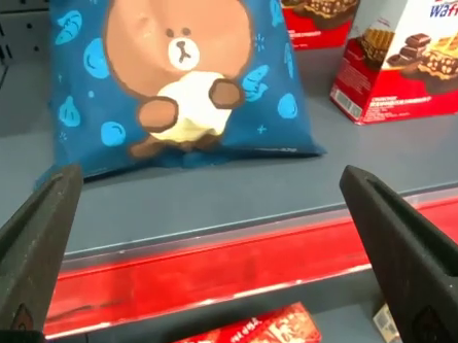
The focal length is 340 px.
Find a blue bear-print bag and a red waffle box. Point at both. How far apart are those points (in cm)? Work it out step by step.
Blue bear-print bag: pixel (178, 91), depth ≈ 20.7 cm
Red waffle box: pixel (423, 44), depth ≈ 25.3 cm
Gap across the image ≈ 19.1 cm
Depth gap = 25.3 - 20.7 = 4.6 cm
Straight-line distance = √(gap across the image² + depth gap²) = √(19.1² + 4.6²) = 19.6 cm
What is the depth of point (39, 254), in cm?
8.7
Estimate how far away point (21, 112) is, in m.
0.317
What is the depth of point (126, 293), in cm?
20.4
